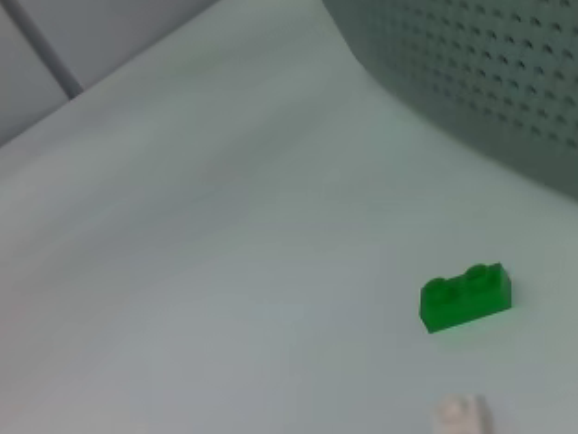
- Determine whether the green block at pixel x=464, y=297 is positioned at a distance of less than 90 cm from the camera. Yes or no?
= Yes.
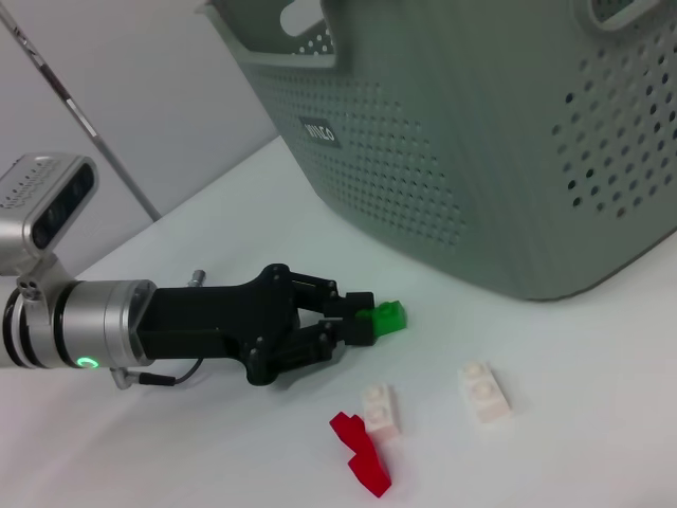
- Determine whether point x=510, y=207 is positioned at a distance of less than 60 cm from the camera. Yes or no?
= Yes.
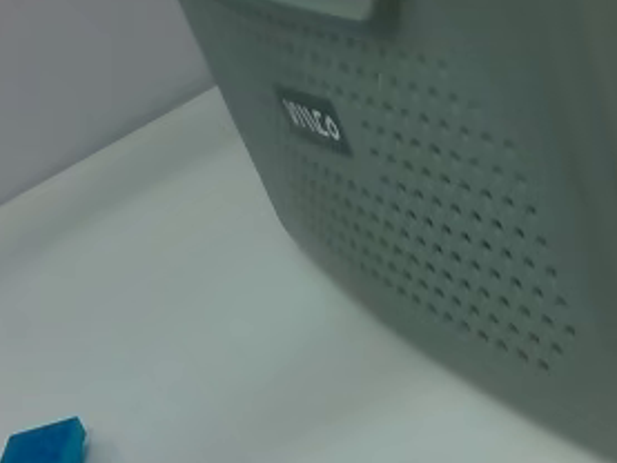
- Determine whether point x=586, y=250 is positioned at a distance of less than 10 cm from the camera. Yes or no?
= No.
